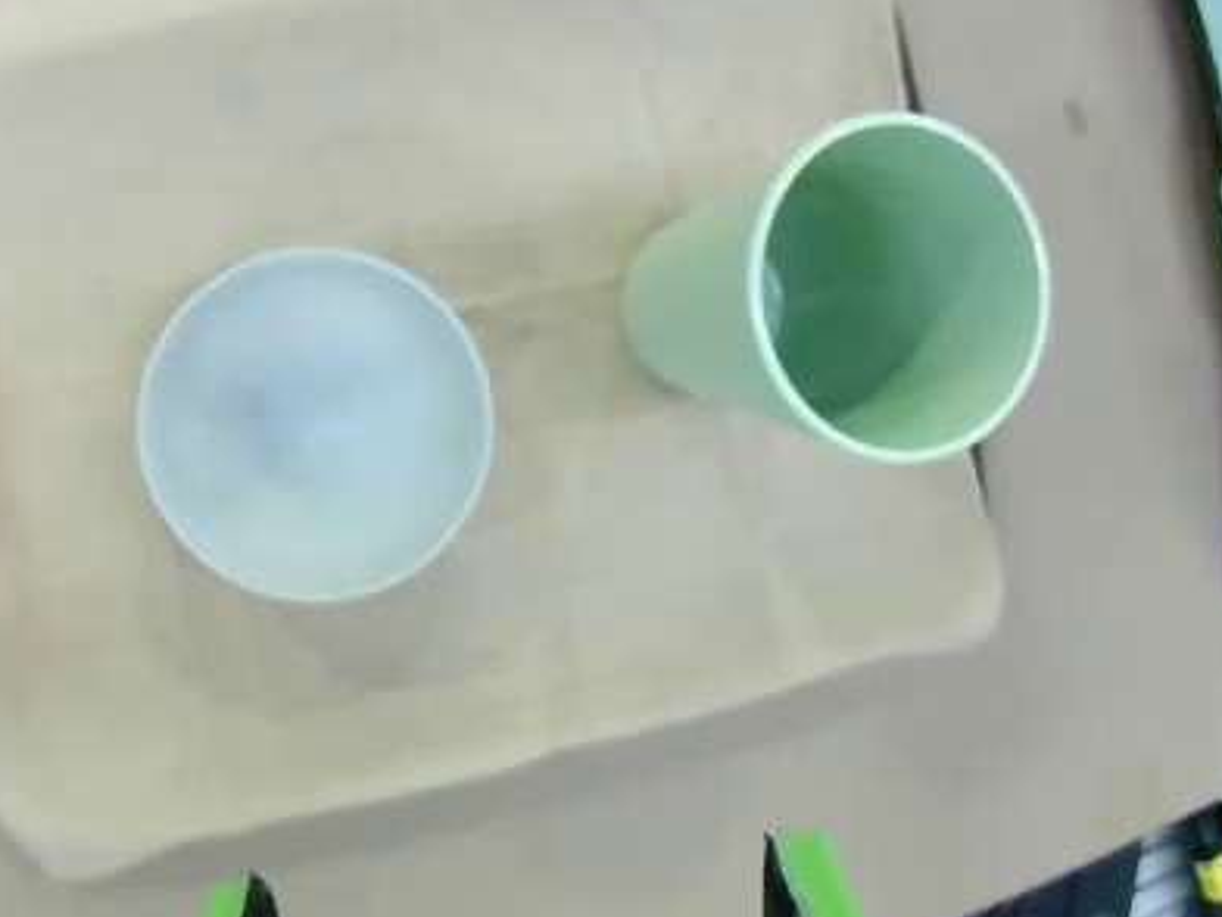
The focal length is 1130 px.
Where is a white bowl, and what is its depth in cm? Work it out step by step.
Location: (316, 422)
Opposite edges: (138, 425), (494, 425)
Apparent size = 494 - 138 = 356 px
Real size ≈ 12.5 cm
Depth = focal length * real size / apparent size = 1130 * 12.5 / 356 = 39.7 cm
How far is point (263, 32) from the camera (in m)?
0.39
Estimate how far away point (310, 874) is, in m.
0.45
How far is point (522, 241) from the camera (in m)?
0.42
